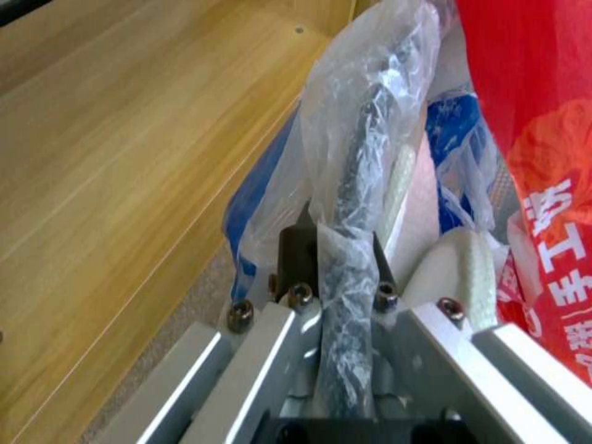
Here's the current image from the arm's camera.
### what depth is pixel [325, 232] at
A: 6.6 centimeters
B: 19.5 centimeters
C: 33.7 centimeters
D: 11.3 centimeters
D

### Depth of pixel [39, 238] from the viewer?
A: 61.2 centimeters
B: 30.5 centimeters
B

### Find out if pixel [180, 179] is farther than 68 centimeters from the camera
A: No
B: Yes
A

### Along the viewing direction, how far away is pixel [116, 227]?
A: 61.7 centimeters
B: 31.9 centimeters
B

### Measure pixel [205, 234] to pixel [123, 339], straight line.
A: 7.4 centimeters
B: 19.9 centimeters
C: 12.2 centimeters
C

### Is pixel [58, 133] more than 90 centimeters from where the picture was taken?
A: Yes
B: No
B

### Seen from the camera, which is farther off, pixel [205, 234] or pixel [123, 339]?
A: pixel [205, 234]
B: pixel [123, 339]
A

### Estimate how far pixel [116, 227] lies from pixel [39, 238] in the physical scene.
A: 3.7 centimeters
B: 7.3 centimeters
B

